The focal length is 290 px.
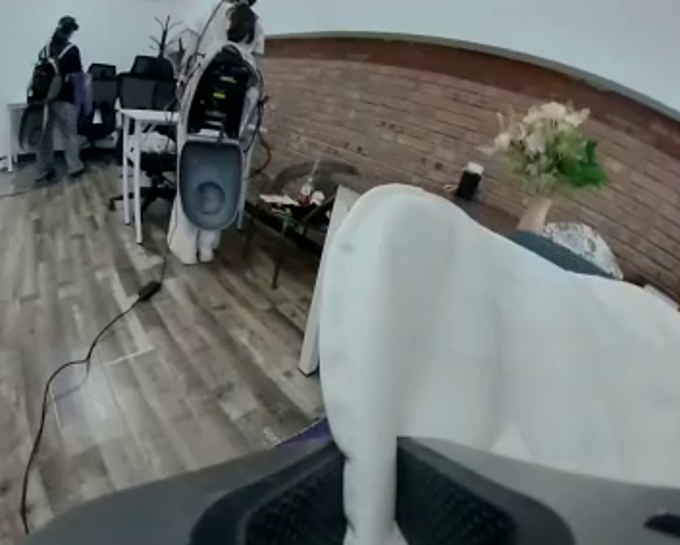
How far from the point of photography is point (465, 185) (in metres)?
1.164

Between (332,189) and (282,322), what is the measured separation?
2.606ft

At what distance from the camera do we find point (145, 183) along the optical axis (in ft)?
6.879

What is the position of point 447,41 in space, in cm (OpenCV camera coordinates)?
(46.6, -107.3, 109.5)

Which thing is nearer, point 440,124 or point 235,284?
point 440,124

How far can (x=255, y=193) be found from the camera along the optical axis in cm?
237.1

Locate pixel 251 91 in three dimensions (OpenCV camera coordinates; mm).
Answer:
(-421, -840, 1234)

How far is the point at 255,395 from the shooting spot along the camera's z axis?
965 mm

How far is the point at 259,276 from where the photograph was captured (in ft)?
5.427

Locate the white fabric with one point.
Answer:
[384, 530]

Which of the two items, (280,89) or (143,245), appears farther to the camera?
(280,89)

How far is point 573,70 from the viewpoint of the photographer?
79.9 cm

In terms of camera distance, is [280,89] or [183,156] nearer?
[183,156]

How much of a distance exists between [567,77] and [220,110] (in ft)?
4.997

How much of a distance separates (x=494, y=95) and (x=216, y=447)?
1729mm

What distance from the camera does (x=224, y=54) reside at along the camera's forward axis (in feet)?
3.554

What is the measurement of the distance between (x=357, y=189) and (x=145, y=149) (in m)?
1.906

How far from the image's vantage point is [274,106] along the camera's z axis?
2068mm
